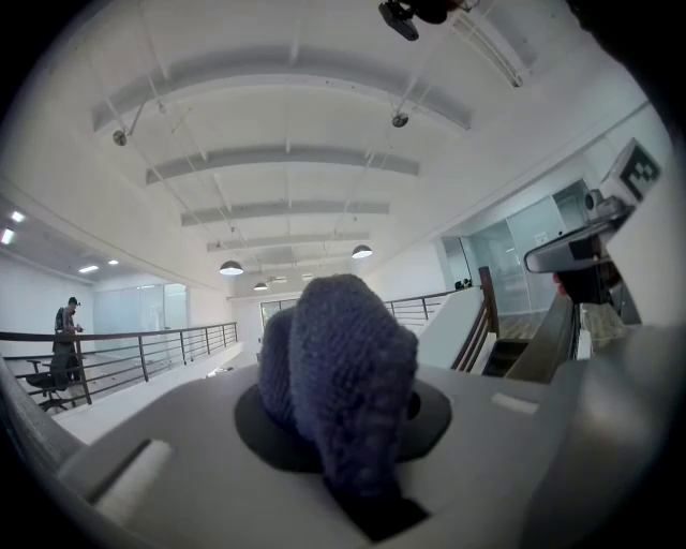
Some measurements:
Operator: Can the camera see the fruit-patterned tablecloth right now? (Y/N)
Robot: N
Operator: Which would the camera see as farther away: the spot at column 340, row 365 or the spot at column 407, row 253?
Robot: The spot at column 407, row 253
Operator: Find the bunched dark blue knitted cloth and give the pixel. Not visible? Then just say "not visible".
Robot: column 340, row 370
